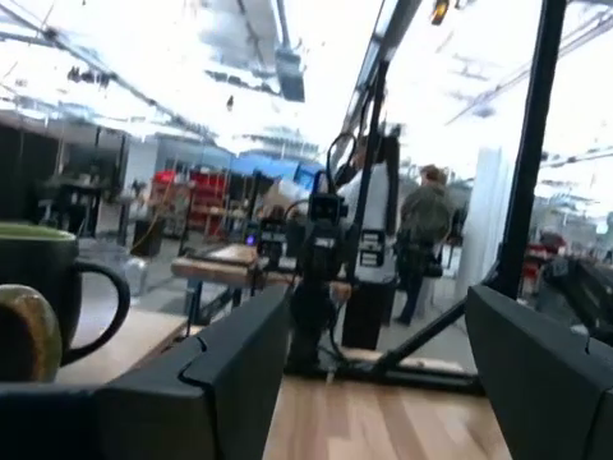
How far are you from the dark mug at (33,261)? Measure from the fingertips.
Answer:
About 26.2 centimeters
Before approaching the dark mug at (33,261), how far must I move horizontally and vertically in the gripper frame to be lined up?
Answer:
21.2 centimeters to the left, 5.1 centimeters down
